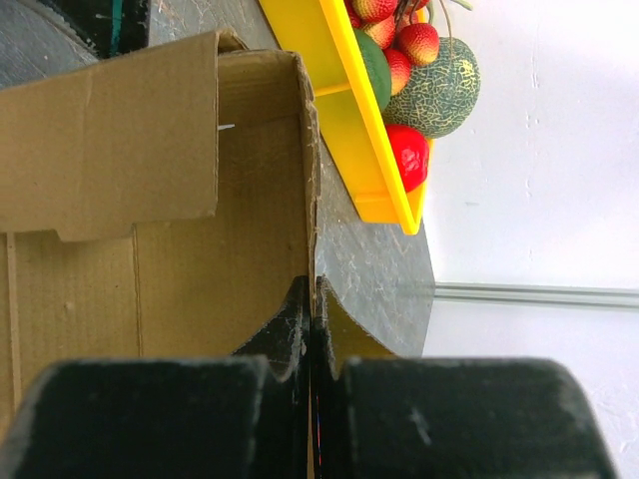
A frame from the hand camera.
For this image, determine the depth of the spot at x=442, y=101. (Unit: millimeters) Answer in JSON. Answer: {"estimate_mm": 410}
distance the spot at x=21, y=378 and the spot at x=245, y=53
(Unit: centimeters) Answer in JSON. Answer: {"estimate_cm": 13.9}
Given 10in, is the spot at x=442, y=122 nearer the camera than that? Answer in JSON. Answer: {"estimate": false}
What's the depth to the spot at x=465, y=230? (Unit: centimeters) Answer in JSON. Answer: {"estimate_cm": 73.2}
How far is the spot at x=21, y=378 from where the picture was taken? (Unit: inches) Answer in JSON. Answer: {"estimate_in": 5.5}
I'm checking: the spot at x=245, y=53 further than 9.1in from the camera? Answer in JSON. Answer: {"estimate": false}
